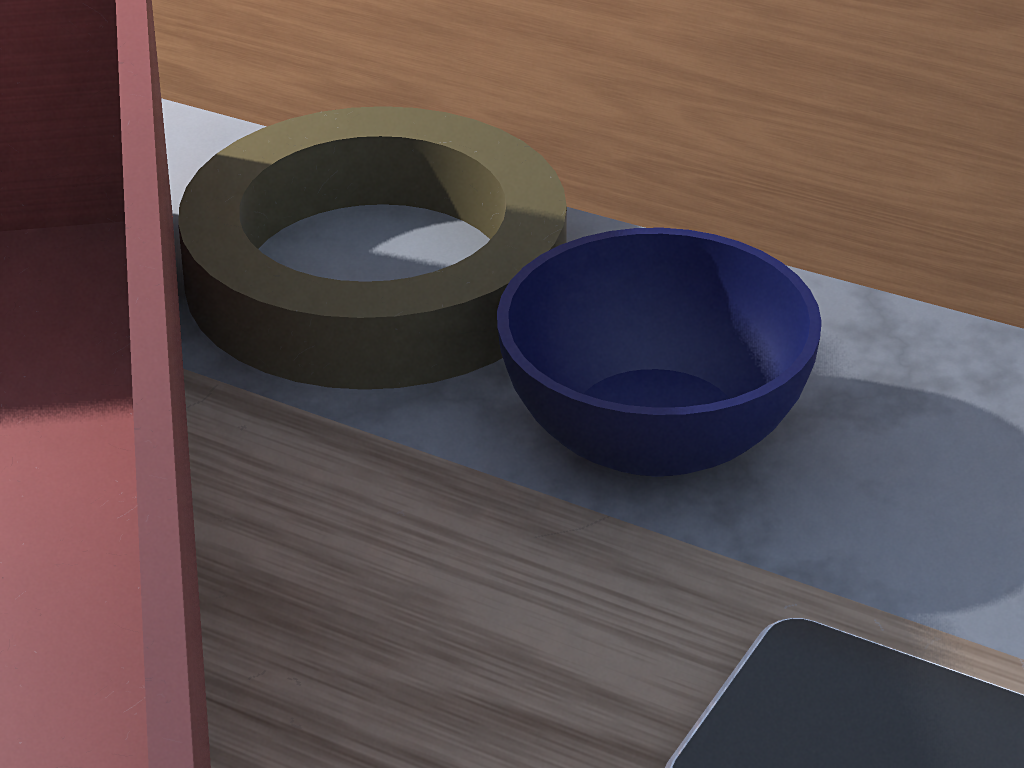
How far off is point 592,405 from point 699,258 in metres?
0.080

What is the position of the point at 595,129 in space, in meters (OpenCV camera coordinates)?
(0.033, -0.099, 1.046)

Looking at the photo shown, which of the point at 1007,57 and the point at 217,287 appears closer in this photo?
the point at 217,287

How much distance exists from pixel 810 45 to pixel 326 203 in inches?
9.92

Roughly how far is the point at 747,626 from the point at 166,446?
0.190m

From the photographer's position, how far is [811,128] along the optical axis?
3.277ft

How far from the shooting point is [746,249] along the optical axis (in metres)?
0.719

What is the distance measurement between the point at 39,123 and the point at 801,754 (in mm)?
305

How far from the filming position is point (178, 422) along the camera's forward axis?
0.591 metres

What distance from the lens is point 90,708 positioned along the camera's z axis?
24.68 inches

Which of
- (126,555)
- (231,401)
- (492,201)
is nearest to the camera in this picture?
(126,555)

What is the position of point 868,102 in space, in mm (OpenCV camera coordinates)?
(131, -103, 981)

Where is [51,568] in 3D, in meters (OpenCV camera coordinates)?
(-0.115, 0.046, 0.667)

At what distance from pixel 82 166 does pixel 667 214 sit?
329mm

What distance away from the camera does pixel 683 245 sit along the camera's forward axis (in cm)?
72.6

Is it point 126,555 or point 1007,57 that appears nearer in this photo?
point 126,555

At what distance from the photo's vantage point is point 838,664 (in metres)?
0.630

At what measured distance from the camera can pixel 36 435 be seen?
2.332 feet

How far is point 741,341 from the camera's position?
72.4 centimetres

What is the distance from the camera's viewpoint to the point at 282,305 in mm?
722

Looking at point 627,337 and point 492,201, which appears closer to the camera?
point 627,337

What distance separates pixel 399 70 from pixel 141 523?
0.597 m

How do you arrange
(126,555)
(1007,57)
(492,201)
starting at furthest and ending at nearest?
(1007,57), (492,201), (126,555)
